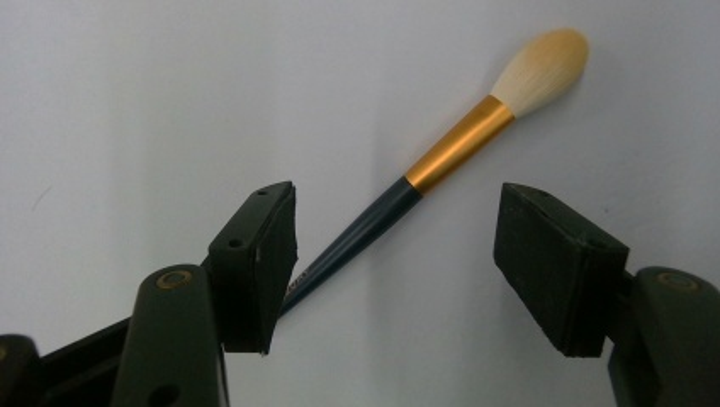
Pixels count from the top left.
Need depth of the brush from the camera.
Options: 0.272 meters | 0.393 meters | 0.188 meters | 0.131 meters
0.131 meters
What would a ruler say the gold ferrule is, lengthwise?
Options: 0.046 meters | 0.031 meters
0.046 meters
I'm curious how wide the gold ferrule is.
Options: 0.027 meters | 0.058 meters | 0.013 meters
0.013 meters
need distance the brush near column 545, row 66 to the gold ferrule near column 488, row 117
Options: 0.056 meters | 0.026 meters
0.026 meters
